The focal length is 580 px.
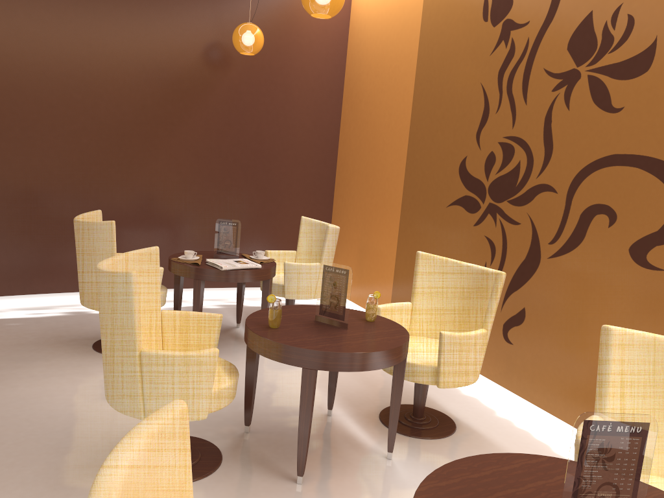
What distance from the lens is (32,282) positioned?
17.4 feet

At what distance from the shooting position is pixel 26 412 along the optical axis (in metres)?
3.23

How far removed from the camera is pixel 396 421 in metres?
3.03

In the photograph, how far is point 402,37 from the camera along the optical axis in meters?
5.39

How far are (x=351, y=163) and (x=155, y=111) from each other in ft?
6.86

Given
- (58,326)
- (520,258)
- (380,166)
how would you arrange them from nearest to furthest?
(520,258) < (58,326) < (380,166)

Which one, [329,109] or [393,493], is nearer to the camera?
[393,493]

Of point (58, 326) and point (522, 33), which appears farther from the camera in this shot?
point (58, 326)

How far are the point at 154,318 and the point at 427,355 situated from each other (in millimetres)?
1571

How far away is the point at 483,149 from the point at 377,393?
76.7 inches

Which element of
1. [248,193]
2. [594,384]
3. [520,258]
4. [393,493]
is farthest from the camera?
[248,193]

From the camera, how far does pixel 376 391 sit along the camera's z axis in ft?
13.1

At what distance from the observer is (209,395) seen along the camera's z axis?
100 inches

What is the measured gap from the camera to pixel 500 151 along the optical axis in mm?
4114

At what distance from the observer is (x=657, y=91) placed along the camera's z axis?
3.02m

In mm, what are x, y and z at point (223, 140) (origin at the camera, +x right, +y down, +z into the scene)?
(-1141, -1141, 6042)

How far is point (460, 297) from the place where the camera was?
3.71m

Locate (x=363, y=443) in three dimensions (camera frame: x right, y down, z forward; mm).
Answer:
(176, 1093, 3225)

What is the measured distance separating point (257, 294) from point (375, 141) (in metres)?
2.21

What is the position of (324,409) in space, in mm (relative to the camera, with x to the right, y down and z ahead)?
(-47, 1014, 3634)

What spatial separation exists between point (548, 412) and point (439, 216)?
1.79 meters

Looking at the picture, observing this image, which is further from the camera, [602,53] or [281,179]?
[281,179]

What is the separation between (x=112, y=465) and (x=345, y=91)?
5.94m
